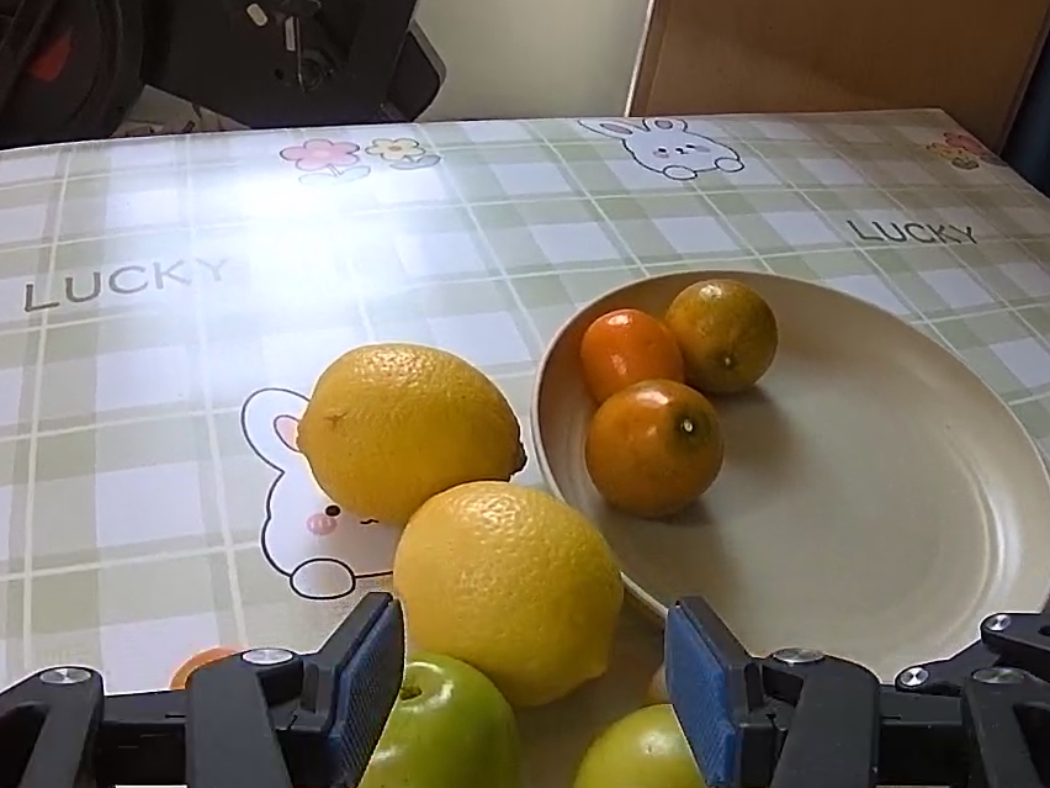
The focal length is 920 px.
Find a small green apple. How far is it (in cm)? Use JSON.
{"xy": [440, 775], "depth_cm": 18.1}
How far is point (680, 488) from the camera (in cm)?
26.8
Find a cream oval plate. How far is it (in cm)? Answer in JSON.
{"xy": [879, 508], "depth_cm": 30.4}
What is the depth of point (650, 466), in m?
0.265
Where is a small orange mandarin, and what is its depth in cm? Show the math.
Pixel: (625, 347)
Edge pixels: (582, 362), (674, 338)
Size in pixels = sqrt((674 - 582)^2 + (362 - 338)^2) = 95 px
Physical size: about 3.2 cm
Depth = focal length * physical size / size in pixels = 920 * 3.2 / 95 = 31.0 cm
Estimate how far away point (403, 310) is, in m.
0.357
